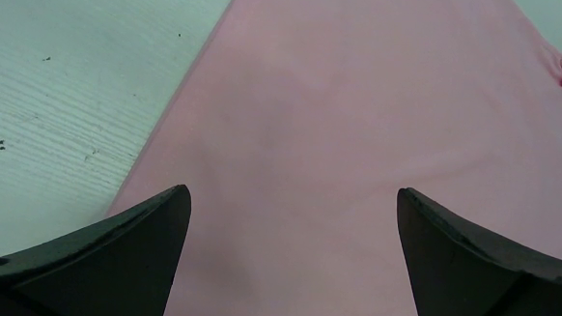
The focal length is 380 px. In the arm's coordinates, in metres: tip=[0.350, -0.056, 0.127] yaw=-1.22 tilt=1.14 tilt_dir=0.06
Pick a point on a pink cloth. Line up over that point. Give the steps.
Pink cloth: at (370, 68)
Going straight down, the gripper lands at: (210, 201)
Offset right in the picture ≈ 0.129 m
Offset up in the picture ≈ 0.116 m
Picture right, in the arm's axes = (cos(yaw), sin(yaw)) = (cos(-1.22), sin(-1.22)) = (0.344, -0.939)
Picture up, in the arm's axes = (-sin(yaw), cos(yaw)) = (0.939, 0.344)
Move = offset right × picture right + offset up × picture up = 0.129 × (0.344, -0.939) + 0.116 × (0.939, 0.344) = (0.153, -0.081) m
Target = tip + move = (0.350, -0.056) + (0.153, -0.081) = (0.503, -0.137) m
Distance to move = √(0.153² + (-0.081)²) = 0.173 m
Lined up already (within 0.02 m)? 0.173 ≥ 0.02, so no
